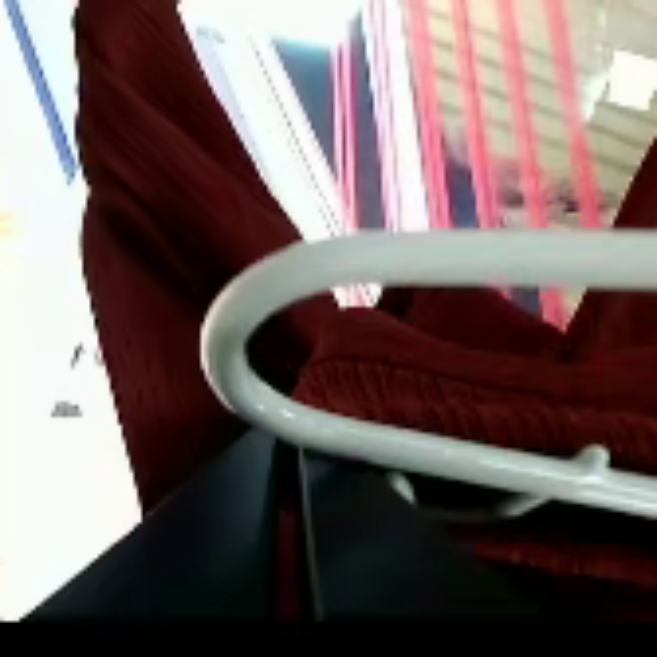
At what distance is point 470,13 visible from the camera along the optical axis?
385mm

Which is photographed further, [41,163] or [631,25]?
[631,25]

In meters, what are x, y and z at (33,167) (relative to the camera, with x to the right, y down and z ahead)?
(-0.097, -0.053, 0.303)

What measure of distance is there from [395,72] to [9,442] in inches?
7.91

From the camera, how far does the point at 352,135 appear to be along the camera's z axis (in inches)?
14.31

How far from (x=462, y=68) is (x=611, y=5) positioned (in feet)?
0.282

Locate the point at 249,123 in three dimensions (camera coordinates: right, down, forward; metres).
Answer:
(-0.029, -0.075, 0.342)

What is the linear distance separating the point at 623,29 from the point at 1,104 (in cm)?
27.5

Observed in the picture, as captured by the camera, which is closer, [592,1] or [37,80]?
[37,80]

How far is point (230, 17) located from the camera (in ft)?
1.099

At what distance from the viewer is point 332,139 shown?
0.359m

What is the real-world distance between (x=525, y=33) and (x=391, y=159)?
0.085m

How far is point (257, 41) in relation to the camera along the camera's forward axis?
0.341 m

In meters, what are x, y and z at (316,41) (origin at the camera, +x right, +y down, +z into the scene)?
(-0.004, -0.108, 0.352)

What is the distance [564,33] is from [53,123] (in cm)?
22.5

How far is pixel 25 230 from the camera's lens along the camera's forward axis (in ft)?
0.999

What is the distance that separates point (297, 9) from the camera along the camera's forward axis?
0.347m

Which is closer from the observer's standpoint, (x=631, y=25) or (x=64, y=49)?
(x=64, y=49)

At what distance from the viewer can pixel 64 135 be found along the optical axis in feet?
1.008

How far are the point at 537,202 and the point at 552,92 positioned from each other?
0.156ft

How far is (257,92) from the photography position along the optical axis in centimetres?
34.2
